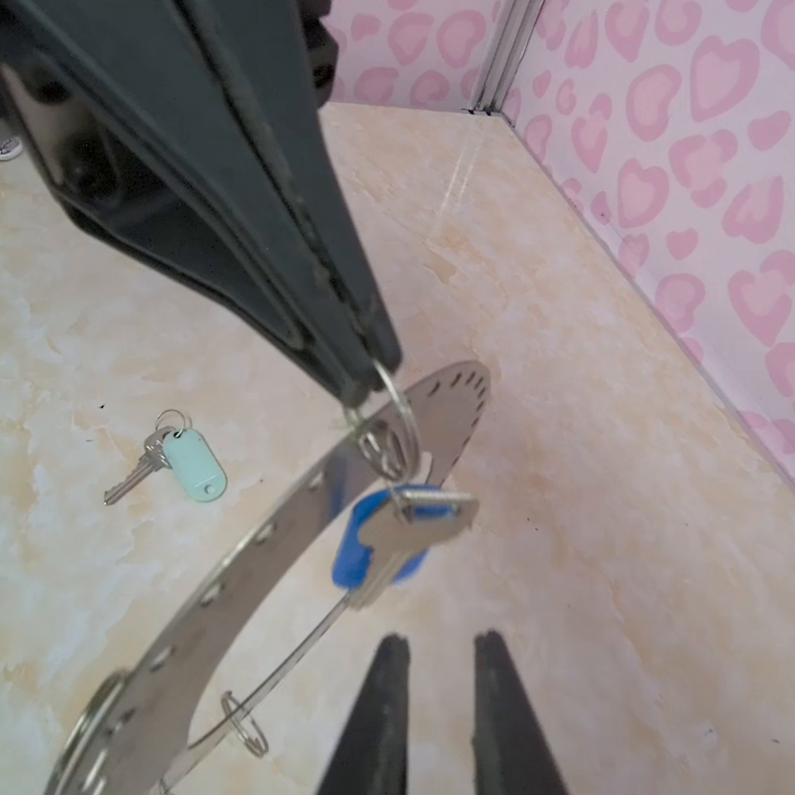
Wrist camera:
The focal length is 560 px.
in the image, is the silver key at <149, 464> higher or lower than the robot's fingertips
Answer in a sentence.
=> In the image, the silver key at <149, 464> appears higher than the robot's fingertips.
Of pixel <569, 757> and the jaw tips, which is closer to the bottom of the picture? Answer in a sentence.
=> Pixel <569, 757> is nearer the bottom of the picture than the jaw tips.
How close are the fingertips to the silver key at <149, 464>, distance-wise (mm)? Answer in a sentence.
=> I'd put it at 285 mm.
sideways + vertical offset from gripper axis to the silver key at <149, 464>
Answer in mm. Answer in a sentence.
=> Go 171 mm left and 113 mm down.
